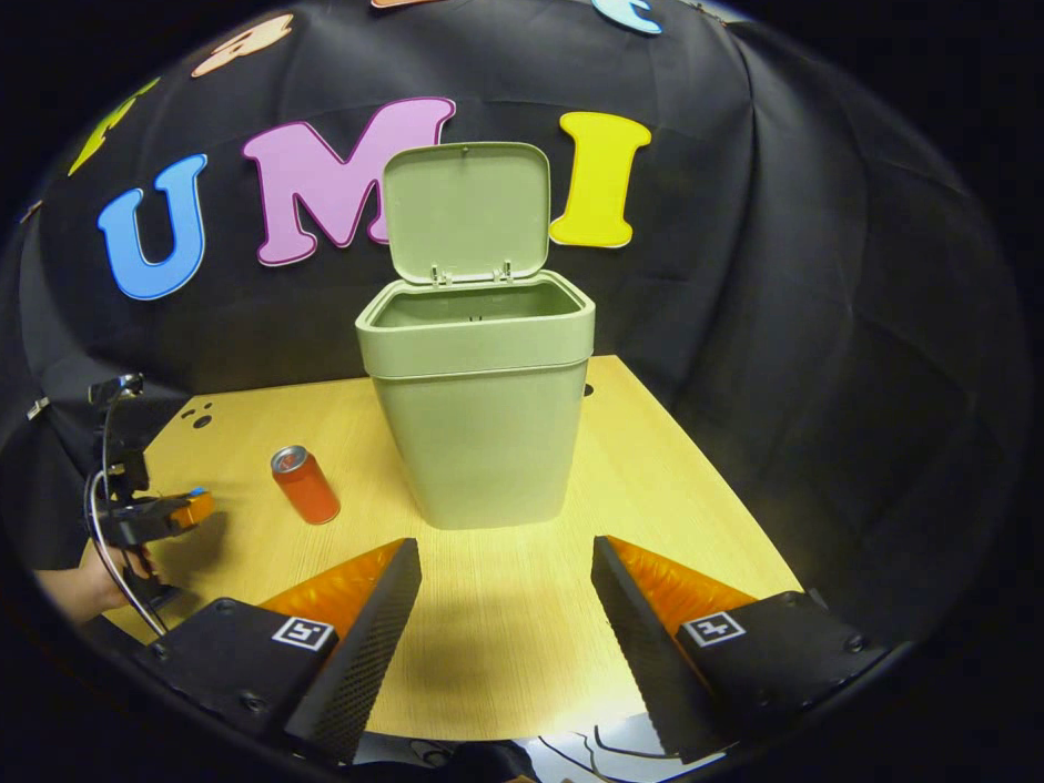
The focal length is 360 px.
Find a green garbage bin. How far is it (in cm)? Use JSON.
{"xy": [474, 329], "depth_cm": 25.5}
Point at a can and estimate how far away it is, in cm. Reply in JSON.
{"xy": [296, 470], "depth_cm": 36.5}
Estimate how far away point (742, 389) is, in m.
0.655
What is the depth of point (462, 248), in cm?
40.0
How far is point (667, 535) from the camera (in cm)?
37.9
